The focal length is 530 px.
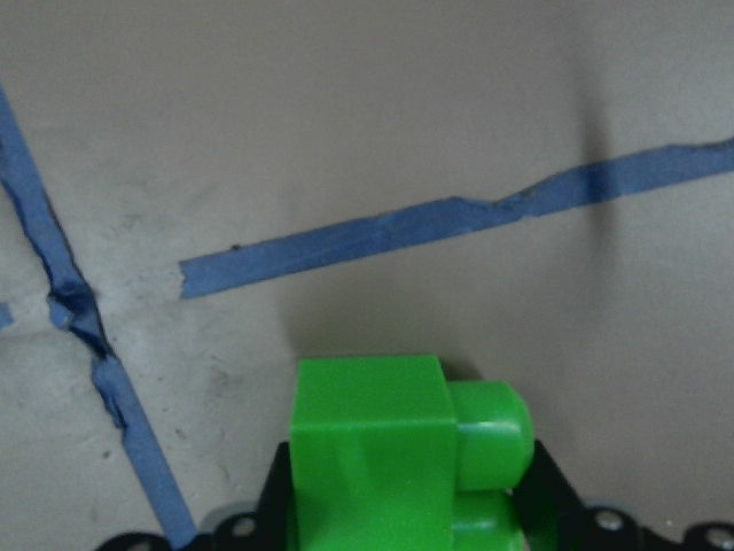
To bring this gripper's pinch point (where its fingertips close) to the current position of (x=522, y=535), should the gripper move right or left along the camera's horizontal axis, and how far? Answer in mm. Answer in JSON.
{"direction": "right", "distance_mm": 27}

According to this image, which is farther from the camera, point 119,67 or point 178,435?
point 178,435

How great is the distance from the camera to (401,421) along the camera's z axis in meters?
0.120

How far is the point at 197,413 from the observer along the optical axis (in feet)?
0.497

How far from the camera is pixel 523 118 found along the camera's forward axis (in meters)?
0.127

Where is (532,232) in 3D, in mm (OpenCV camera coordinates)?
(42, -11, 137)

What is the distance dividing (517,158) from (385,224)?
0.036 meters

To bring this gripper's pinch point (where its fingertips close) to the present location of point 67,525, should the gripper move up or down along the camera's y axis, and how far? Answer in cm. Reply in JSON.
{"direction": "down", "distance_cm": 1.9}

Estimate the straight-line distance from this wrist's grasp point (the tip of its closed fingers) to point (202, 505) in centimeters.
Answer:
6.4

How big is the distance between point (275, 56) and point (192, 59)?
19 millimetres

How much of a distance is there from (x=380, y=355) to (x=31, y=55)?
0.360 ft

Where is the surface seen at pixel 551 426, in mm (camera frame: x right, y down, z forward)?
(54, 45, 157)

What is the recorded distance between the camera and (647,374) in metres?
0.153

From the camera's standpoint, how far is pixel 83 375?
0.146 metres

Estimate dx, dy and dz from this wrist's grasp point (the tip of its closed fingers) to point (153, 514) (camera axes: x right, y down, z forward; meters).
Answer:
(-0.078, 0.016, 0.003)

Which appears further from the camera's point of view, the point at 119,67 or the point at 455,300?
the point at 455,300

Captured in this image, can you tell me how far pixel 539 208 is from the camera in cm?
13.5

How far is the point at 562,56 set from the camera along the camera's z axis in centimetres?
12.3

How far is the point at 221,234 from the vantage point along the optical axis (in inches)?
5.28

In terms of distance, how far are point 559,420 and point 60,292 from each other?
14.2 centimetres

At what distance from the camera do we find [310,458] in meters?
0.120

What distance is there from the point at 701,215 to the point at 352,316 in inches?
3.71

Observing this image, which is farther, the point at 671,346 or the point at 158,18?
the point at 671,346

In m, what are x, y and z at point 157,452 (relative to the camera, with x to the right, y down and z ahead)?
(-0.062, 0.052, 0.155)
